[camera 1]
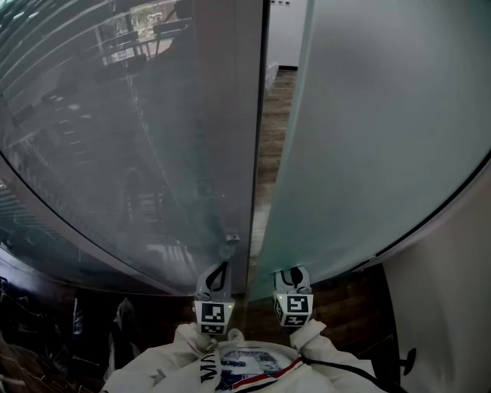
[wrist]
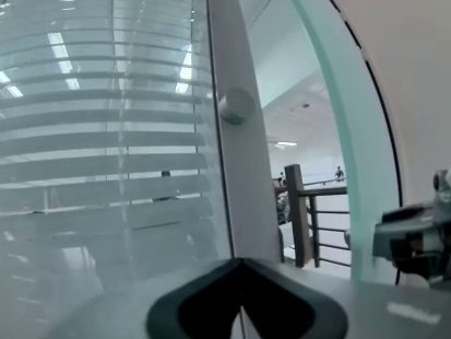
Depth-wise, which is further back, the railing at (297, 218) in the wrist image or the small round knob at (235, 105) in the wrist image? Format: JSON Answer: {"estimate": "railing"}
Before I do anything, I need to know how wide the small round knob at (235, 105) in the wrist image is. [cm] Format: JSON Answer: {"estimate_cm": 2.7}
